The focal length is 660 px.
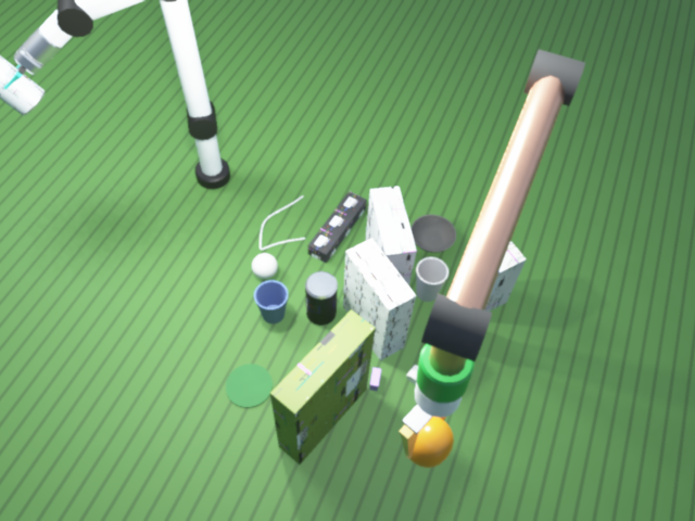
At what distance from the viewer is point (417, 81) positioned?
1886mm

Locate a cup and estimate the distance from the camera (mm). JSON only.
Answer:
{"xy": [432, 275], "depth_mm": 1475}

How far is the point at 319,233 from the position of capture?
1.53m

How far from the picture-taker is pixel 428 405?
2.546 ft

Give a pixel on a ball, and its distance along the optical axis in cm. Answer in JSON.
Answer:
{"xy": [264, 266], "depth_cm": 145.6}

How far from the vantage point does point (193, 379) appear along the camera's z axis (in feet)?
4.46

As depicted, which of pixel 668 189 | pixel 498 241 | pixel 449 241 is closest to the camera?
pixel 498 241

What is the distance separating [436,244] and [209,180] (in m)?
0.57

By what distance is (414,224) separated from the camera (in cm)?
156.6

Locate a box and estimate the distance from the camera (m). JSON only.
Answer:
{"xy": [337, 227], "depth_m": 1.541}

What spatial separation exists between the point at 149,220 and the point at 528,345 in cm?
91.8

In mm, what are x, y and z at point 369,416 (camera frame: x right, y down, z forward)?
(45, 313, 1327)

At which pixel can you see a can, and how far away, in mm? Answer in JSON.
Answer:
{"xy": [320, 297], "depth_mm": 1338}

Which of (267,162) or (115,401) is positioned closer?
(115,401)

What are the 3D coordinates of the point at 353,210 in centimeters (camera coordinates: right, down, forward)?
(1.5, -12.0, 157.2)

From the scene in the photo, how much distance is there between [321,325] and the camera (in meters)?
1.43

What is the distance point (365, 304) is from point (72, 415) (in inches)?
24.09

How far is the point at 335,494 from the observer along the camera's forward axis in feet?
4.07

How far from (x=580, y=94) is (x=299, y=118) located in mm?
812

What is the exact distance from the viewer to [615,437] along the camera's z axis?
1.32 metres
